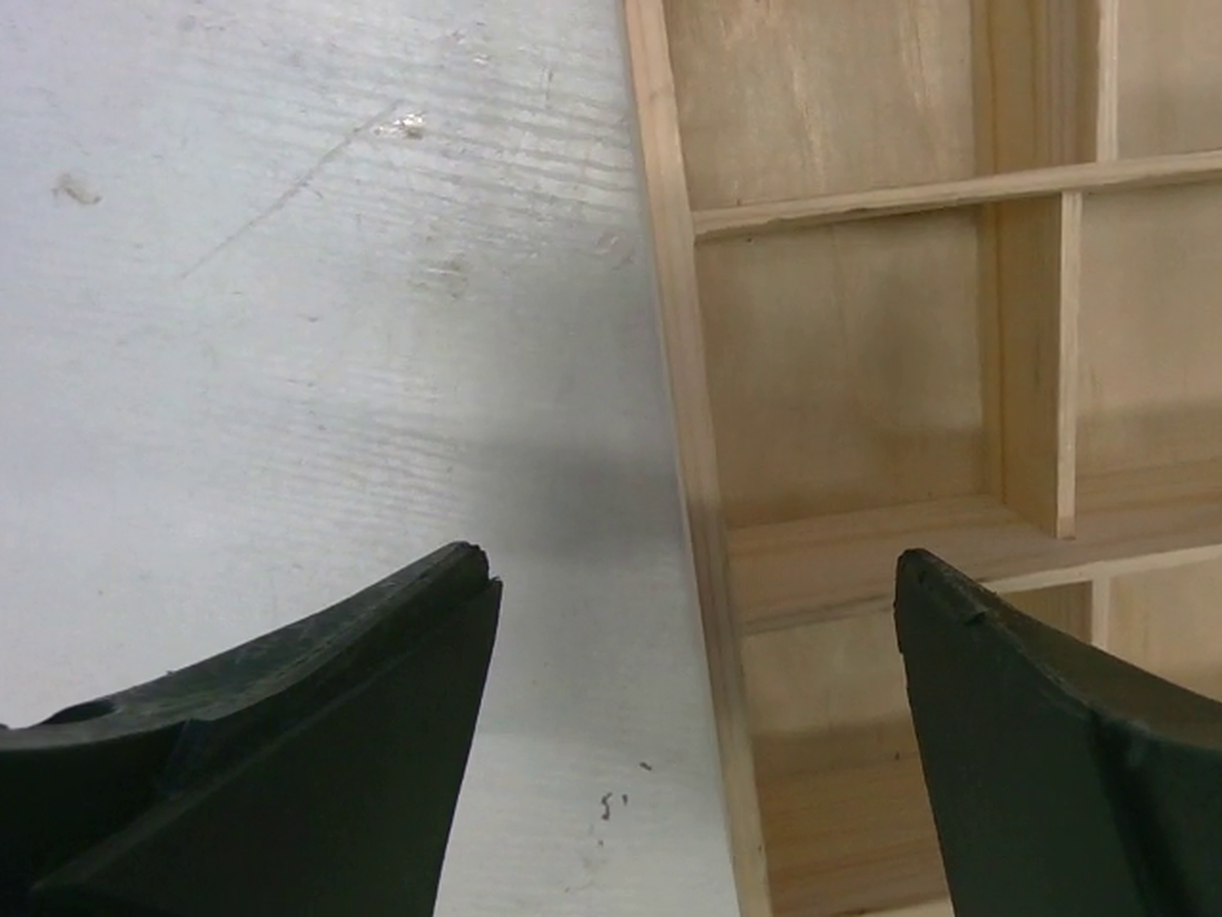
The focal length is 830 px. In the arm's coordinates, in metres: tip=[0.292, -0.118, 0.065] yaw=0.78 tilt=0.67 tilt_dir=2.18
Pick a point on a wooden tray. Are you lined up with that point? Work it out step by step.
Wooden tray: pixel (1163, 354)
Going straight down, the gripper lands at: (686, 553)
Gap right in the picture ≈ 0.127 m
Gap up in the picture ≈ 0.032 m
Picture right, in the arm's axes = (cos(yaw), sin(yaw)) = (cos(0.78), sin(0.78)) = (0.711, 0.703)
Picture up, in the arm's axes = (-sin(yaw), cos(yaw)) = (-0.703, 0.711)
Move = gap right × picture right + gap up × picture up = 0.127 × (0.711, 0.703) + 0.032 × (-0.703, 0.711) = (0.068, 0.112) m
New position = tip + move = (0.292, -0.118) + (0.068, 0.112) = (0.360, -0.006) m
Length of the move = √(0.068² + 0.112²) = 0.131 m
Lined up (within 0.02 m)? 0.131 ≥ 0.02, so no
